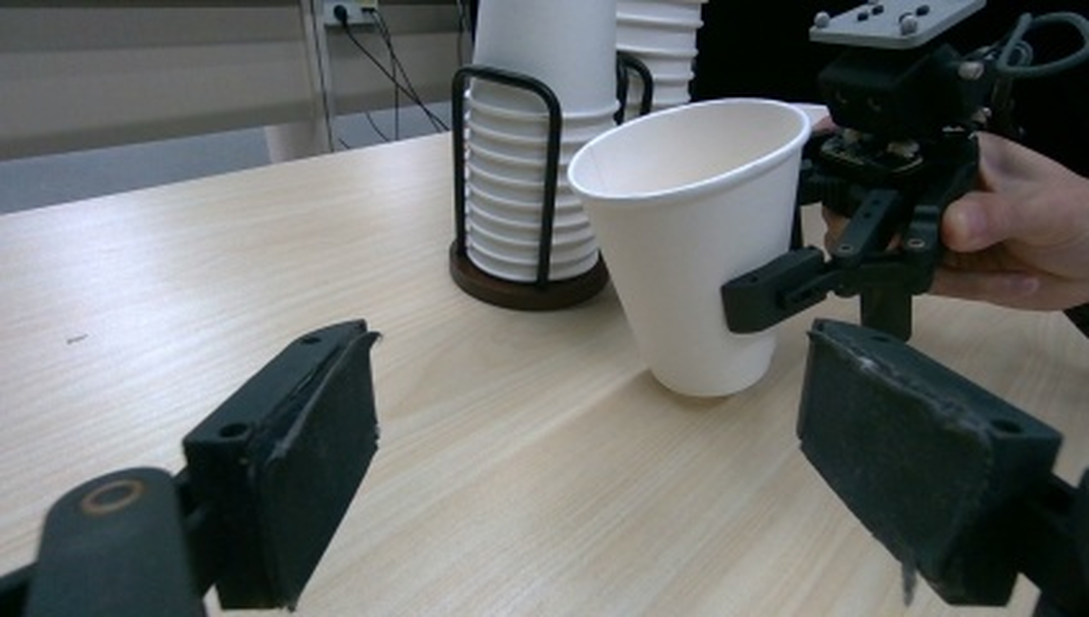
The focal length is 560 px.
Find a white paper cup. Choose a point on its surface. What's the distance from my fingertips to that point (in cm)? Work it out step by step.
Where the fingertips would meet: pixel (592, 346), depth: about 11.4 cm
White paper cup: pixel (689, 147), depth: about 25.4 cm
Forward = object depth - fingertip depth = 25.4 - 11.4 = 14.0 cm
Right of the fingertips: about 5.6 cm
Down from the fingertips: about -8.1 cm
Straight-line distance = sqrt(forward^2 + right^2 + down^2) = sqrt(14.0^2 + 5.6^2 + (-8.1)^2) = 17.1 cm
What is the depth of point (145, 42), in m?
1.064
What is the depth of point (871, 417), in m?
0.080
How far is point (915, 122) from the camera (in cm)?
22.2
